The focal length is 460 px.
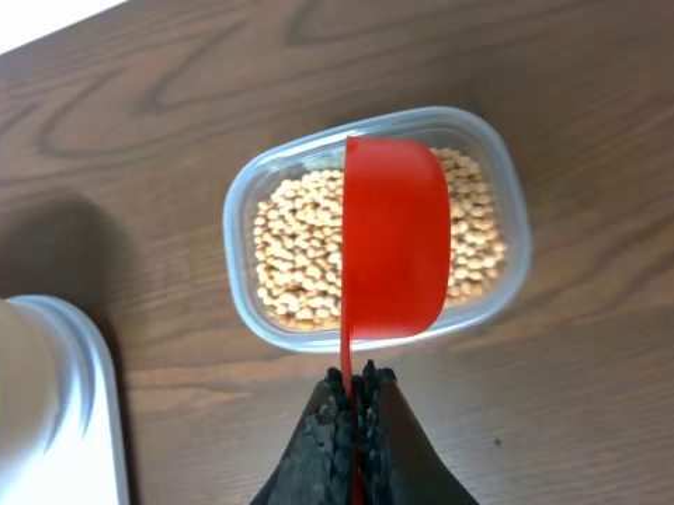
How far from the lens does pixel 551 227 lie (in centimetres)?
28.5

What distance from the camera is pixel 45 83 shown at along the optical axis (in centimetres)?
40.8

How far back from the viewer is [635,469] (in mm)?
255

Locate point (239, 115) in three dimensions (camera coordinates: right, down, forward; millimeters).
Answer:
(-76, -106, 354)

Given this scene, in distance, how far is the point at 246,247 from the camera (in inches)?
10.42

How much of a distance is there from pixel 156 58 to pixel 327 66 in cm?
15.2

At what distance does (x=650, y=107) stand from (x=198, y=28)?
339mm

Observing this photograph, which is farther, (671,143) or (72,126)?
(72,126)

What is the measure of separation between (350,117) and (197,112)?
0.415ft

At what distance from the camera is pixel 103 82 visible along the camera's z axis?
1.287 ft

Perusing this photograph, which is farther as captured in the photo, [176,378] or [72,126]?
[72,126]

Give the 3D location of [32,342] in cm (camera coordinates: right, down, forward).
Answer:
(-19.4, 5.8, 29.2)

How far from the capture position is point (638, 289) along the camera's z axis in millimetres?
268

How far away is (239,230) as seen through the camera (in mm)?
262

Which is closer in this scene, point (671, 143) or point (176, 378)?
point (671, 143)

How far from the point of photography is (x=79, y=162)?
38.6cm

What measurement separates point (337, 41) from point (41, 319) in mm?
294
